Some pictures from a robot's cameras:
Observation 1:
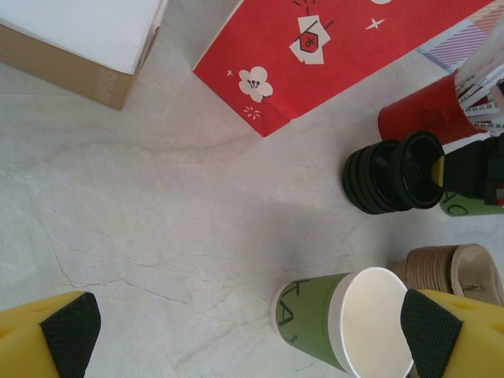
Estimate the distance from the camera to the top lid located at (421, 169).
36.9 cm
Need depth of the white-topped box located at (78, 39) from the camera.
22.0 cm
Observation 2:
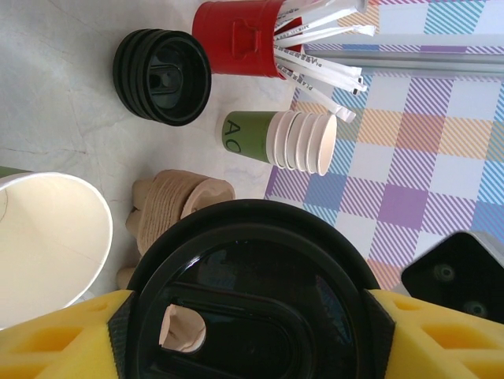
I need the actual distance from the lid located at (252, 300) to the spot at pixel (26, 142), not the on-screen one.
25.2 cm
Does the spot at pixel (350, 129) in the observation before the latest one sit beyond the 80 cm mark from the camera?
no
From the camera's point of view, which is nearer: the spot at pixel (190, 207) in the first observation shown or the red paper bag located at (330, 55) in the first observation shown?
the red paper bag located at (330, 55) in the first observation shown
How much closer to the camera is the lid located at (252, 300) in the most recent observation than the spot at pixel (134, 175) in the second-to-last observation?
18.5 cm
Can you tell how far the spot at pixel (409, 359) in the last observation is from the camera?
6.7 cm
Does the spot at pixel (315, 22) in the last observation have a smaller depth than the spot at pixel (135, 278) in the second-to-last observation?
no
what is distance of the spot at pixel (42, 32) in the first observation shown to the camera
20.8 cm
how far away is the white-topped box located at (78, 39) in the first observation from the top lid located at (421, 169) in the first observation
37.2 cm
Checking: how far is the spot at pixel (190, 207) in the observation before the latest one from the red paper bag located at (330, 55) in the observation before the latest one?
18.0 cm
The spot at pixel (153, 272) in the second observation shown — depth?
9.3 cm
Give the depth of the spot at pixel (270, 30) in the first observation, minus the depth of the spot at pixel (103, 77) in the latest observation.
-4.7 cm
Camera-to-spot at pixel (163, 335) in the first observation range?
25.6 cm
